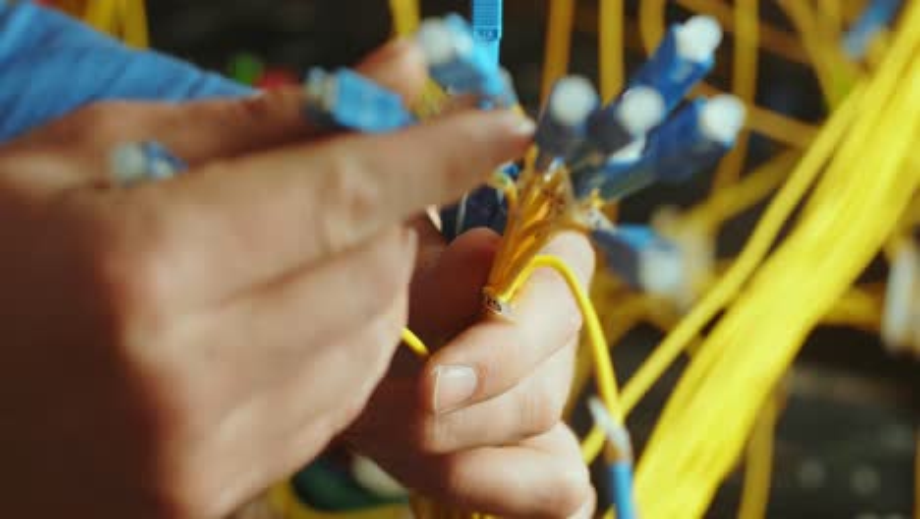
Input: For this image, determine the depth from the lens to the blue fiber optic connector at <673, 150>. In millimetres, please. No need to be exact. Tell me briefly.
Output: Depth: 368 millimeters.
